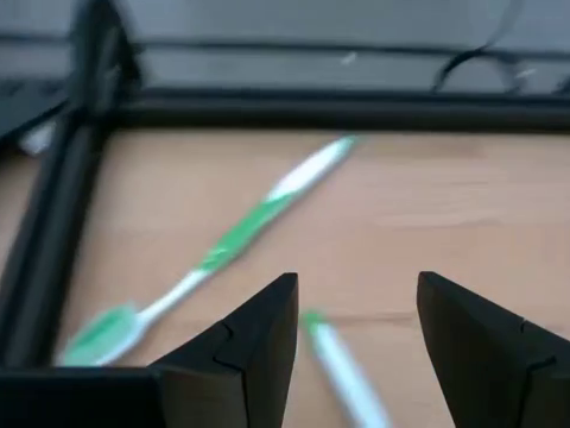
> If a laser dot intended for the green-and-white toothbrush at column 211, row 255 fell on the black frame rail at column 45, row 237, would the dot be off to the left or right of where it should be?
left
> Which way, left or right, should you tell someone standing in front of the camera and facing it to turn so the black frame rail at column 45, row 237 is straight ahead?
right
